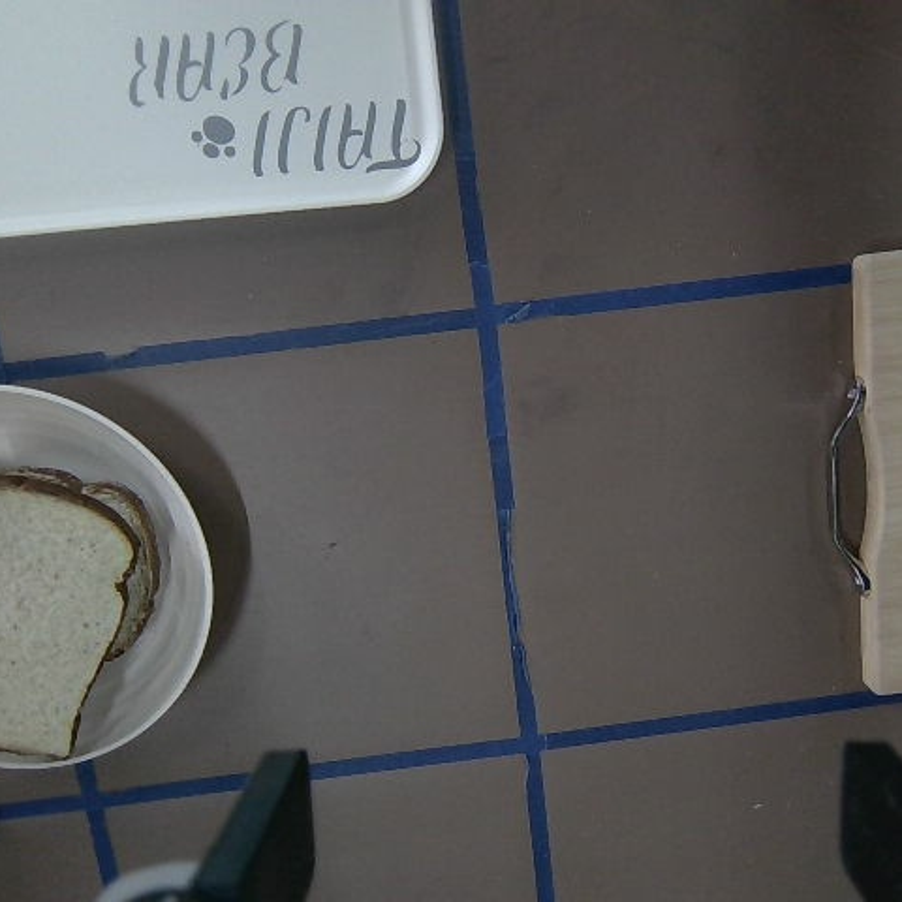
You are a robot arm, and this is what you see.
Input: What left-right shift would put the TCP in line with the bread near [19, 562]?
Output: Left by 24.1 cm
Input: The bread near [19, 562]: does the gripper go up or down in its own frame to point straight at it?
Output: Down
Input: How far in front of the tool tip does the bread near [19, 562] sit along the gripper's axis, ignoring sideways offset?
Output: 24.8 cm
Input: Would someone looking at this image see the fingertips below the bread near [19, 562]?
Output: Yes
